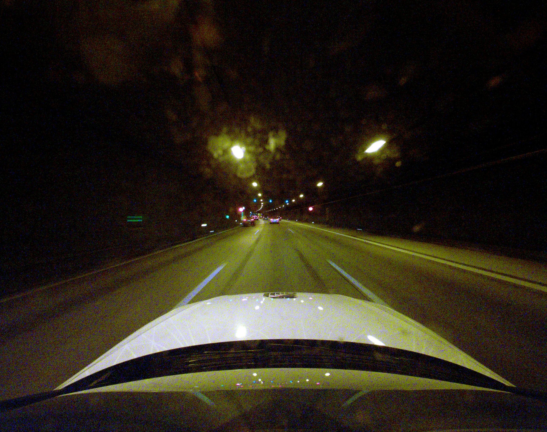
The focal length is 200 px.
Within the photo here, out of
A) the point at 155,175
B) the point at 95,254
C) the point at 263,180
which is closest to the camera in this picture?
the point at 95,254

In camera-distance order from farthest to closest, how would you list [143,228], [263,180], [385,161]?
[263,180]
[385,161]
[143,228]

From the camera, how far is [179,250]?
9.45 meters

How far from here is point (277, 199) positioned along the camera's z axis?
4364cm

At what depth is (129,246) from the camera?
9.57 meters

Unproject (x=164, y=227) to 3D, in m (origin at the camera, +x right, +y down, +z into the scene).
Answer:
(-7.11, 0.77, 12.93)

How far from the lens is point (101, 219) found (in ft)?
26.8

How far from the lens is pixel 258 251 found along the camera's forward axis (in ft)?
29.1

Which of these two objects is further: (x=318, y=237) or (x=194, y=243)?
(x=318, y=237)

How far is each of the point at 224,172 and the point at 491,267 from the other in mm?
16317

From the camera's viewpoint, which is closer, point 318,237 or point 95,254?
point 95,254

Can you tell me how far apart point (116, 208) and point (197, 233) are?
8.32 m

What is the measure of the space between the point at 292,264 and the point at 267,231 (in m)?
14.1

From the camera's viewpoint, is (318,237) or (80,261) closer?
(80,261)

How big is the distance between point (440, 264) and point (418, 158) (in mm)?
8169

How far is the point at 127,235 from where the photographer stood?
9581 mm

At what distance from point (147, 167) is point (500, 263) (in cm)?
1504

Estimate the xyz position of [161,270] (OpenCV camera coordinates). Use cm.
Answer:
(-327, 157, 580)

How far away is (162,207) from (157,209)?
0.44 m

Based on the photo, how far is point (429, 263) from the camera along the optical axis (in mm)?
6214

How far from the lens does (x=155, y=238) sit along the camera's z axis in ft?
39.0

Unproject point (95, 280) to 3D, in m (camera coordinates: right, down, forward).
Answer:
(-4.47, 1.58, 5.01)

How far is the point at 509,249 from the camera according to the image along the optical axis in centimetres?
796
